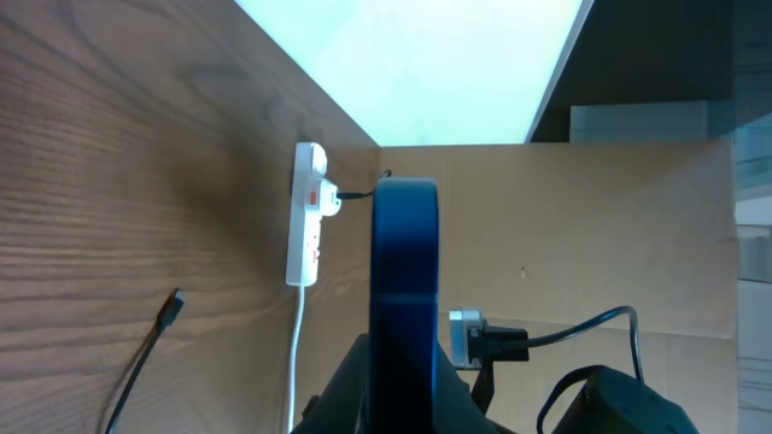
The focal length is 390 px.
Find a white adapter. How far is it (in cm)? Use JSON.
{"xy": [315, 192], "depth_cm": 53.9}
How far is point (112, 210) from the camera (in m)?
0.28
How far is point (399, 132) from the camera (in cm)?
87.6
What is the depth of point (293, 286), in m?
0.57
